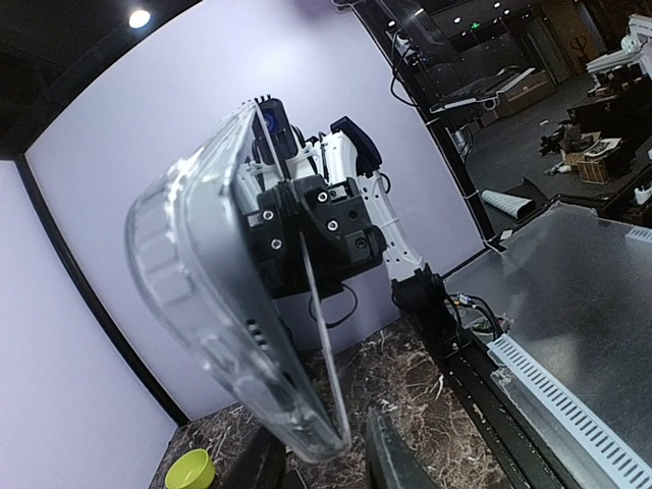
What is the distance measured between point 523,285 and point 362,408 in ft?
1.279

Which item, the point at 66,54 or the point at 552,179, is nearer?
the point at 66,54

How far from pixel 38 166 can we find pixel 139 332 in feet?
1.915

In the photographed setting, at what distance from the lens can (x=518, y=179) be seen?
333.3 centimetres

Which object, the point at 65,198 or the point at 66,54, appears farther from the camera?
the point at 66,54

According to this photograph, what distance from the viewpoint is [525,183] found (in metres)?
3.125

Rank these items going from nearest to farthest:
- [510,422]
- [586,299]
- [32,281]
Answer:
[510,422] → [586,299] → [32,281]

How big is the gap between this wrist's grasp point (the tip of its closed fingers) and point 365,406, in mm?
538

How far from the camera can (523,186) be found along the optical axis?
3109 millimetres

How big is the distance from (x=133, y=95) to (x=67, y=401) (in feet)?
2.497

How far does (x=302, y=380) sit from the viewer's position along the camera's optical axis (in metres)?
0.063

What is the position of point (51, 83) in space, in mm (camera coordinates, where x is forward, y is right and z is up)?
(2240, -2362, 1442)

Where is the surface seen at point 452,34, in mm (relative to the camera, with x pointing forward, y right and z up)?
(4822, 2264, 3539)

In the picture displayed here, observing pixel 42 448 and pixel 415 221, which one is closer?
pixel 42 448

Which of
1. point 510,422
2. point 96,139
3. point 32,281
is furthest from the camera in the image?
point 96,139

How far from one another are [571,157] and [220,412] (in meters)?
3.557

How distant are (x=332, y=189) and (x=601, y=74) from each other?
15.516ft

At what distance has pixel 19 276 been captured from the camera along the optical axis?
0.641 metres

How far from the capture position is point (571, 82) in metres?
5.461

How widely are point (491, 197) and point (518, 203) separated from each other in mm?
496

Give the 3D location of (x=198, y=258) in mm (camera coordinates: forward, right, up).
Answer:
(48, -17, -2)

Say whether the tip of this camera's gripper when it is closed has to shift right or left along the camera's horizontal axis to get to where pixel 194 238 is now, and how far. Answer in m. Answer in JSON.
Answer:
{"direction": "left", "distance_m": 0.020}

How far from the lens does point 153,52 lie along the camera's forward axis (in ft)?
2.396

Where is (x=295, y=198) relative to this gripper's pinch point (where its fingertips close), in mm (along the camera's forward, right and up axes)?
(88, -14, 79)

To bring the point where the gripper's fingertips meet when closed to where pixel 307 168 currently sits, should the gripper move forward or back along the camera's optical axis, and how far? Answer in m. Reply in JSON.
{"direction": "forward", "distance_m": 0.192}

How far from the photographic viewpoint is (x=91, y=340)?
2.568 feet

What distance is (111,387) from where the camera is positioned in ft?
2.493
